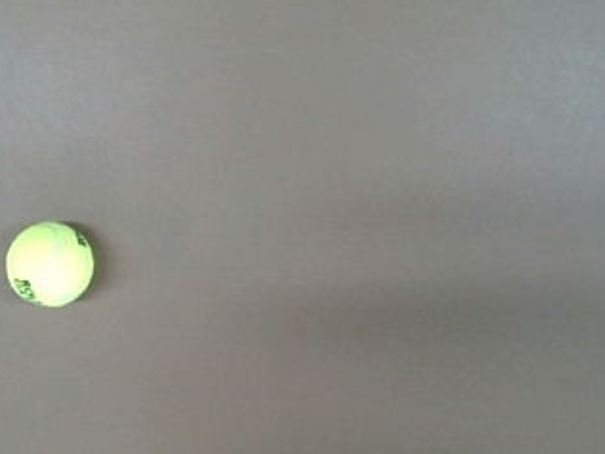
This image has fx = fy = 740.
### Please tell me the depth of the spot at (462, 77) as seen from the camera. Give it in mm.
630

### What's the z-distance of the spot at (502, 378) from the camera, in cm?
66.6

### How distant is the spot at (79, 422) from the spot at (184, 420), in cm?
9.2

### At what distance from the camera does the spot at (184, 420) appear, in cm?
63.6

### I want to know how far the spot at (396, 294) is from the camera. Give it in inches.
25.4

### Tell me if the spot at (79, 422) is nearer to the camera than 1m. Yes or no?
yes

